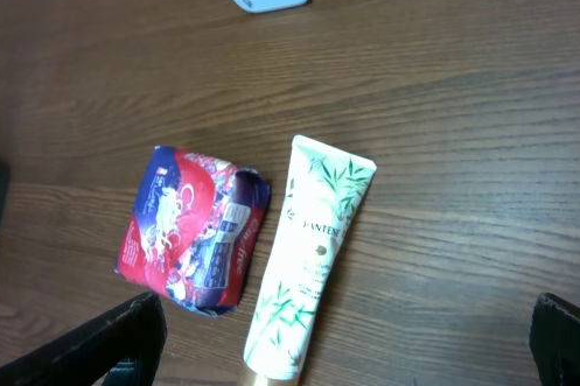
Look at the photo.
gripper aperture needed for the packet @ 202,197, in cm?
Roughly 11.9 cm.
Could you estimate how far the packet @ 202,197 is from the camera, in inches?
Roughly 12.8 in.
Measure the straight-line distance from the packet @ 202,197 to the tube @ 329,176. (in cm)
Roughly 11.4 cm.
